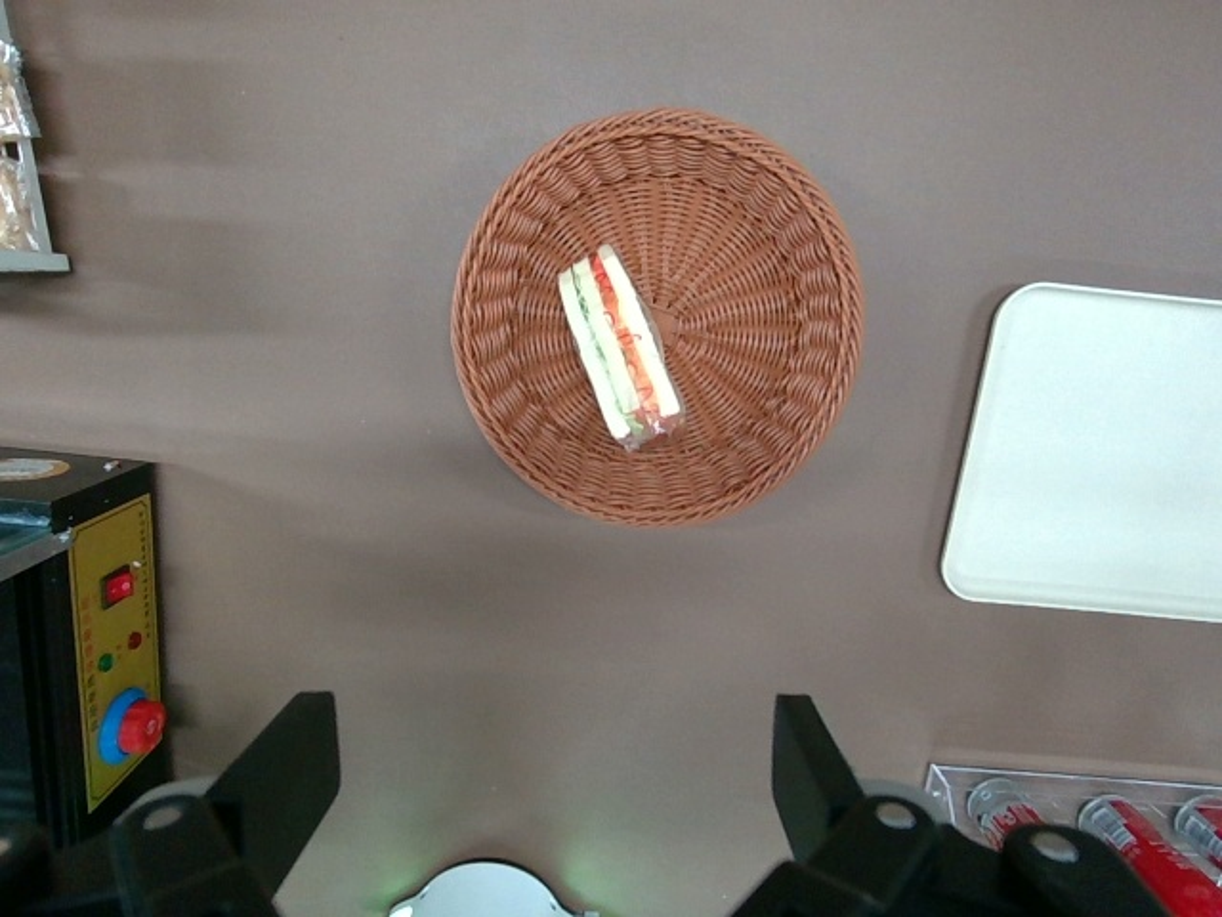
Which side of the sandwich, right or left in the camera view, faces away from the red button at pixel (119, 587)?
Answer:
Right
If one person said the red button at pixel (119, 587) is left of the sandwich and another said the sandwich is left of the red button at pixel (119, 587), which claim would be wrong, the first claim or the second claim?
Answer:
The second claim
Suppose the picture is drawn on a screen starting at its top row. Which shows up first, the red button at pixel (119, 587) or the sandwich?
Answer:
The sandwich
